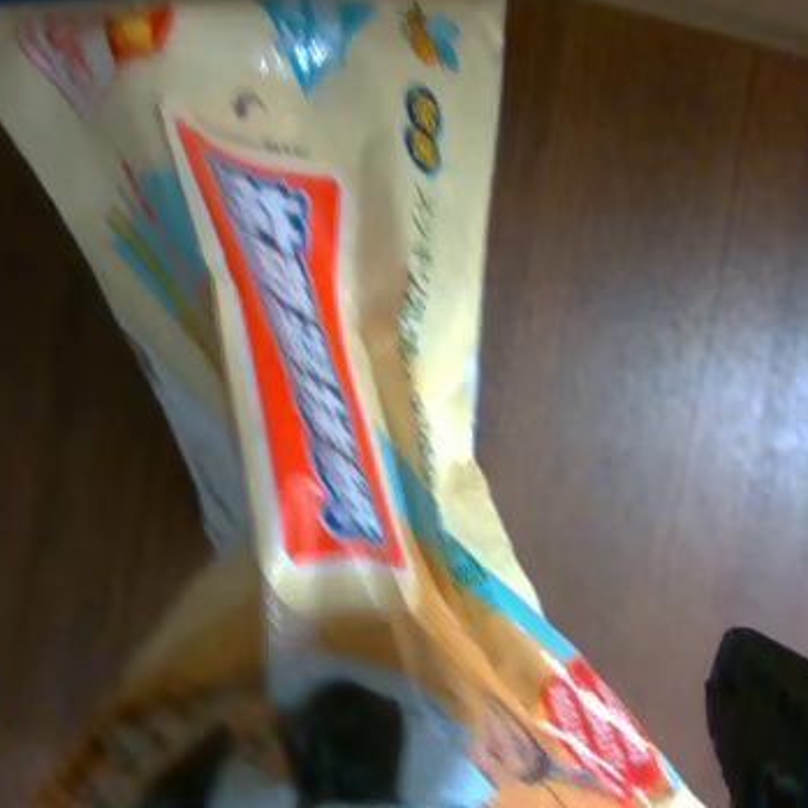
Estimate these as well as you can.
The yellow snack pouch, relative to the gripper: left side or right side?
left
